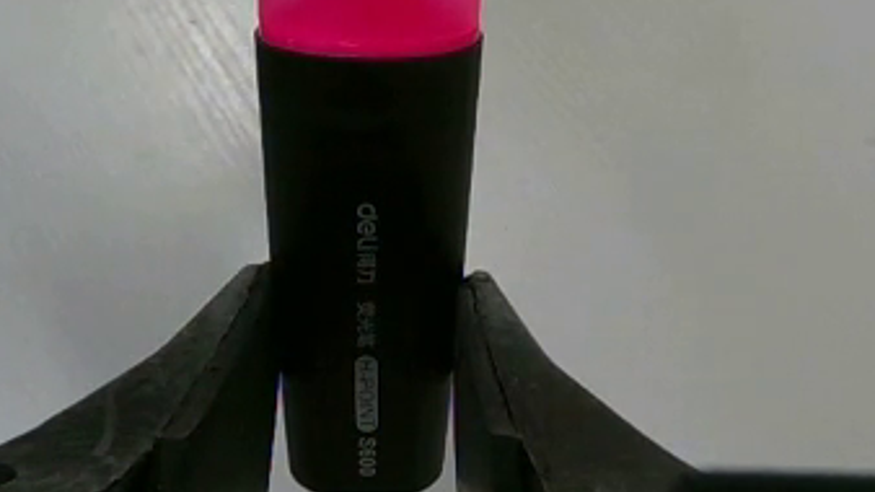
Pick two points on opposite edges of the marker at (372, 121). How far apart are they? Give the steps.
Actual size ≈ 2.7 cm
Edge pixels: (262, 121), (475, 121)
Apparent size = 475 − 262 = 213 px
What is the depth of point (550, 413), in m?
0.092
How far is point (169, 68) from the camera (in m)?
0.390
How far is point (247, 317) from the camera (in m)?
0.123
